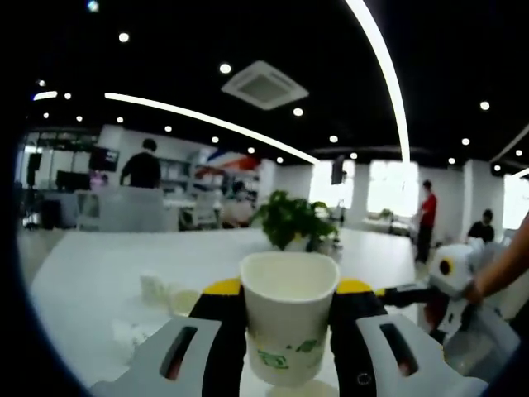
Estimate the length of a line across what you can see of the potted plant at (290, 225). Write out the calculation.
True span ≈ 27.7 cm
Endpoints: (271, 243), (317, 201)
Apparent span = √((317 − 271)² + (243 − 201)²) = 62 px
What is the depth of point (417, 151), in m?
3.68
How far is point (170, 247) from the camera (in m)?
0.68
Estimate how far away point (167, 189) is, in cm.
418.0
